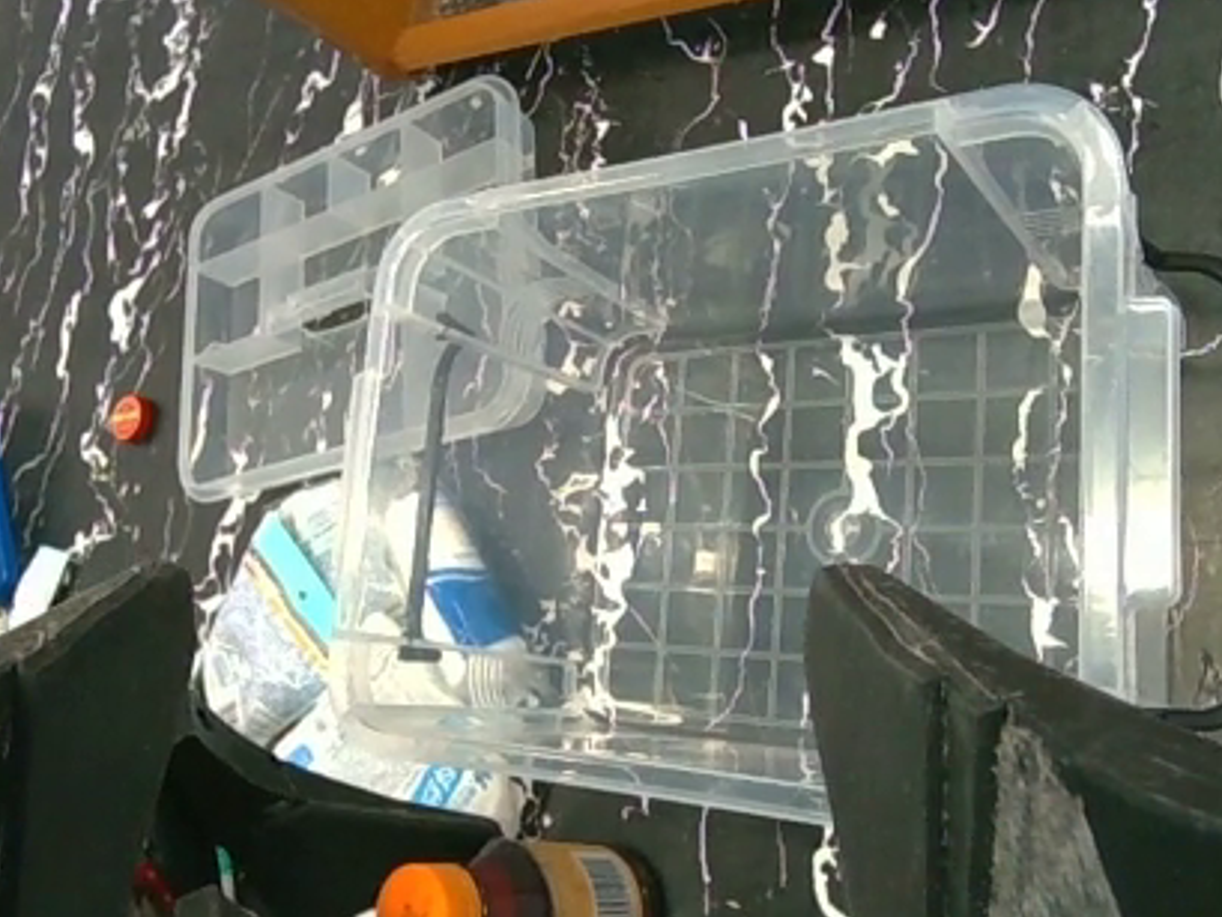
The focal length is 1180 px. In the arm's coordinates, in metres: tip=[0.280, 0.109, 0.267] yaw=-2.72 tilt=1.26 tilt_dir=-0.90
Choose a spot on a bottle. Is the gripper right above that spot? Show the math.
Bottle: pixel (530, 903)
Going straight down, the gripper lands at: (1030, 702)
Gap right in the picture ≈ -0.136 m
Gap up in the picture ≈ -0.056 m
Picture right, in the arm's axes = (cos(yaw), sin(yaw)) = (cos(-2.72), sin(-2.72)) = (-0.912, -0.409)
Picture up, in the arm's axes = (-sin(yaw), cos(yaw)) = (0.409, -0.912)
Move = gap right * picture right + gap up * picture up = -0.136 * (-0.912, -0.409) + (-0.056) * (0.409, -0.912) = (0.101, 0.107) m
Target = tip + move = (0.280, 0.109) + (0.101, 0.107) = (0.381, 0.216) m
Distance to move = sqrt(0.101^2 + 0.107^2) = 0.147 m
Lined up (within 0.02 m)? 0.147 >= 0.02, so no
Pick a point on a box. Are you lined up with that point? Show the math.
Box: pixel (754, 171)
Going straight down, the gripper lands at: (1030, 702)
Gap right in the picture ≈ -0.020 m
Gap up in the picture ≈ 0.125 m
Picture right, in the arm's axes = (cos(yaw), sin(yaw)) = (cos(-2.72), sin(-2.72)) = (-0.912, -0.409)
Picture up, in the arm's axes = (-sin(yaw), cos(yaw)) = (0.409, -0.912)
Move = gap right * picture right + gap up * picture up = -0.020 * (-0.912, -0.409) + 0.125 * (0.409, -0.912) = (0.069, -0.106) m
Target = tip + move = (0.280, 0.109) + (0.069, -0.106) = (0.349, 0.003) m
Distance to move = sqrt(0.069^2 + (-0.106)^2) = 0.126 m
Lined up (within 0.02 m)? 0.126 >= 0.02, so no
